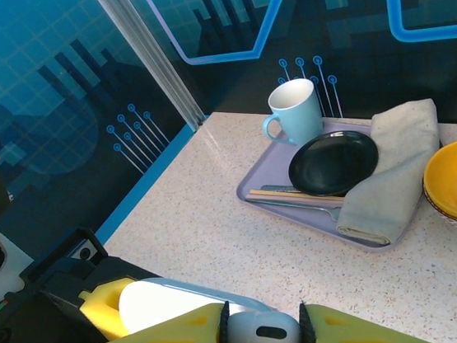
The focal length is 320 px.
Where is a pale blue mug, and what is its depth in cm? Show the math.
Pixel: (293, 102)
Edges: (292, 80), (292, 143)
Size in the image = 143 - 80 = 63 px
Real size ~ 11.4 cm
Distance from the camera = focal length * real size / size in the image = 320 * 11.4 / 63 = 57.9 cm
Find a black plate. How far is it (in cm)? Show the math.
Pixel: (337, 160)
Edges: (290, 163), (376, 163)
Size in the image = 376 - 290 = 86 px
Real size ~ 14.7 cm
Distance from the camera = focal length * real size / size in the image = 320 * 14.7 / 86 = 54.7 cm
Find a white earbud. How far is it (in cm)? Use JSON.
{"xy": [263, 339], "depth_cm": 8.2}
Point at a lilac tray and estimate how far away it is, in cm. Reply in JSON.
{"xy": [271, 168], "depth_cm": 61.5}
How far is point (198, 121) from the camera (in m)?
0.892
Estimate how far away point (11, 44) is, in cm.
57.0
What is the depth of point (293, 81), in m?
0.582
